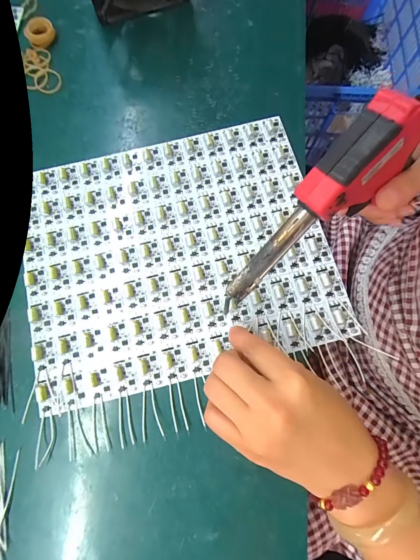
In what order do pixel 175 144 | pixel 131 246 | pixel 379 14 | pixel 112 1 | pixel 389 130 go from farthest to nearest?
pixel 379 14 > pixel 112 1 > pixel 175 144 > pixel 131 246 > pixel 389 130

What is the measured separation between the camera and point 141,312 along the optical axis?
0.273 meters

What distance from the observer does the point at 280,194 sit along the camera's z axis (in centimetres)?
30.0

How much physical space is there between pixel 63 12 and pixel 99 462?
509mm

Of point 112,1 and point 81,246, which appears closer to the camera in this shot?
point 81,246

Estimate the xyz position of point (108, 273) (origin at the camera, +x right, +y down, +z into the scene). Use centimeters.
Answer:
(-9.8, -0.6, 28.2)

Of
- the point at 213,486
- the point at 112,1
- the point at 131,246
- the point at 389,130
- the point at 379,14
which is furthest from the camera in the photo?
the point at 379,14

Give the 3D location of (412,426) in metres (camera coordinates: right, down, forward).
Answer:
(0.236, 0.170, 0.338)

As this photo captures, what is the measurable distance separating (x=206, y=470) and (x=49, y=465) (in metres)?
0.132

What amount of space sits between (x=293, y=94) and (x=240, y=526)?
42.1cm

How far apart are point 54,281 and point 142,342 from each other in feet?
0.345

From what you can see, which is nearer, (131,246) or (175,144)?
(131,246)

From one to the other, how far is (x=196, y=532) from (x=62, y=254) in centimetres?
26.8

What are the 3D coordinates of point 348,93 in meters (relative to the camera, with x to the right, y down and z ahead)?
(0.333, -0.449, 0.700)

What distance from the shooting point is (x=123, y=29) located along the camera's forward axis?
1.203ft

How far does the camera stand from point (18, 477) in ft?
0.795

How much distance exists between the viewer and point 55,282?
28.1 cm

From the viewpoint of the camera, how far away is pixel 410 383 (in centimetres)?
30.8

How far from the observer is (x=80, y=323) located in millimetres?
271

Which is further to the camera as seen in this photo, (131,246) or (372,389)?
(372,389)

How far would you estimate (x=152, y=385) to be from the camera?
258 mm

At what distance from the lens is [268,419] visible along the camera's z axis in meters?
0.175

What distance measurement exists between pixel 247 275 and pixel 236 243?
0.231 feet
